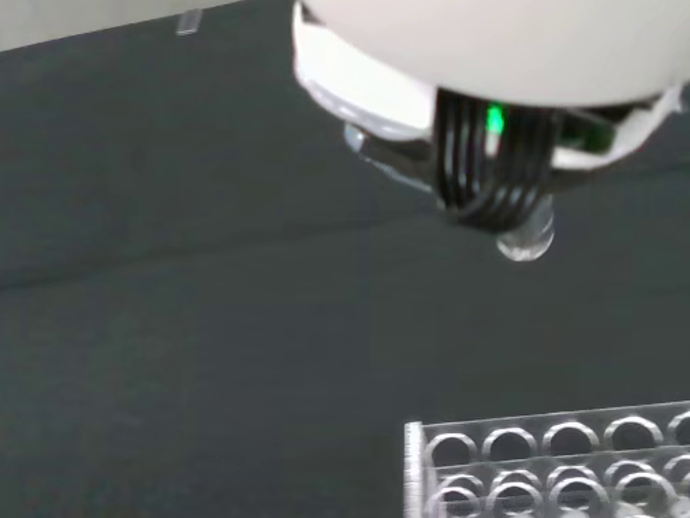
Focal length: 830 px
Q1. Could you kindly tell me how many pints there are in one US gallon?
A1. Eight pints.

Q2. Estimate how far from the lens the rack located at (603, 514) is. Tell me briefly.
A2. I'd say 37.4 centimeters.

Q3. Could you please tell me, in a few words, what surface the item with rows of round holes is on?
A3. On a dark grey surface.

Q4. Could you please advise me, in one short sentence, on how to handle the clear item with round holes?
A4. Grip it gently by its sides and keep it level, as clear plastic or glass can scratch or crack.

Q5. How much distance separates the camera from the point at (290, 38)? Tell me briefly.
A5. 73.1 centimeters.

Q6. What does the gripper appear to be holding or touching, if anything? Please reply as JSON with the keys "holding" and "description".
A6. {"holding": true, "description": "a small clear, rounded object, seen poking out from the dark ridged fingertip"}

